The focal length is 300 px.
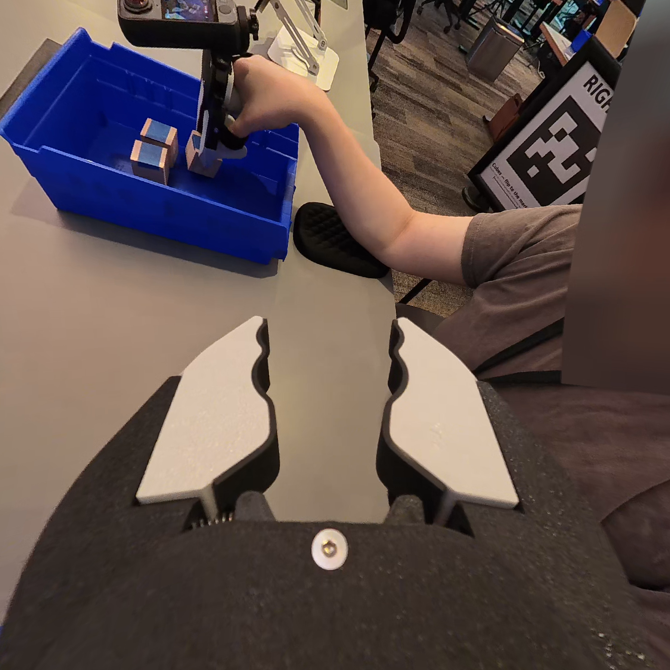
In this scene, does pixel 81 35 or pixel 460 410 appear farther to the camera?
pixel 81 35

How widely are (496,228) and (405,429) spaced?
1.393 ft

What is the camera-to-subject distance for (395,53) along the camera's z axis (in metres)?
2.760

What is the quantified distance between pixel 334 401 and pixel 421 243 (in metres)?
0.277

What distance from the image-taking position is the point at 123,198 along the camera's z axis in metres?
0.346

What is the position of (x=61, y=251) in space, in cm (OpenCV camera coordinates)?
(-32.3, -9.8, 35.4)

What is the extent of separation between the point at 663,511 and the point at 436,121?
305.8 centimetres

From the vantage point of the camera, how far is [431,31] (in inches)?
132.99

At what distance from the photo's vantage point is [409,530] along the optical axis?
0.052 m

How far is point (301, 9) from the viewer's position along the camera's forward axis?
79.2 cm

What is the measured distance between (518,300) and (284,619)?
42.6cm

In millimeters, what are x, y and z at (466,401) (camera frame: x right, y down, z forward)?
(37, 19, 84)

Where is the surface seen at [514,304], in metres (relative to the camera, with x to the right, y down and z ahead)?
(0.227, -0.038, 0.384)

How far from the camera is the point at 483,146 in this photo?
2.708 meters

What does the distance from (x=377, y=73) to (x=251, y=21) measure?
2816 millimetres

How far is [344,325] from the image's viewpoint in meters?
0.477

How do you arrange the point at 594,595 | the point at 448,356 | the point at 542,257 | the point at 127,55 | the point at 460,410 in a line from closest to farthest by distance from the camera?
the point at 594,595, the point at 460,410, the point at 448,356, the point at 542,257, the point at 127,55

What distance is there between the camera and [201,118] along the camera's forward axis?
16.50 inches

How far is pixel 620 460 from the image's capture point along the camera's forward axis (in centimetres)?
26.6

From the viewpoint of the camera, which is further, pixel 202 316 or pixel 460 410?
pixel 202 316

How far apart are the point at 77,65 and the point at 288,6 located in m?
0.830

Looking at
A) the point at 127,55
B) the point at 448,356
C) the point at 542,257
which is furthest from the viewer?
the point at 127,55

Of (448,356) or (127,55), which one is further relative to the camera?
(127,55)
